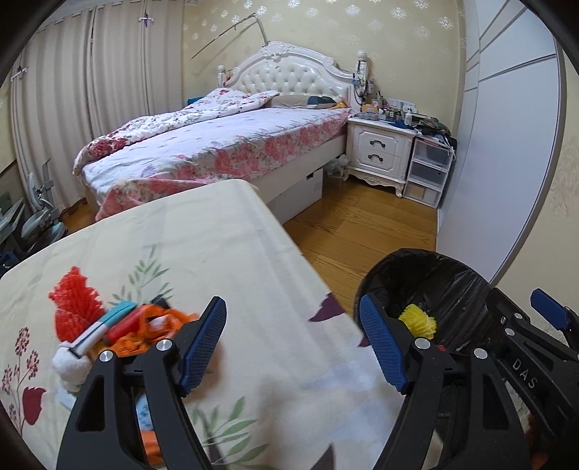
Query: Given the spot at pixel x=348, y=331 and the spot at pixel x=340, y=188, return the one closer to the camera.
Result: The spot at pixel x=348, y=331.
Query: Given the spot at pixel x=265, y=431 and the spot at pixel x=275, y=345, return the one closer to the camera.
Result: The spot at pixel x=265, y=431.
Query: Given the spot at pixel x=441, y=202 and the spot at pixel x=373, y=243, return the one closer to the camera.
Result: The spot at pixel x=373, y=243.
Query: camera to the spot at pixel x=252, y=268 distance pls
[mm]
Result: 219 mm.
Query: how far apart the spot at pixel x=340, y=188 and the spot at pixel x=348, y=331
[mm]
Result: 1654 mm.
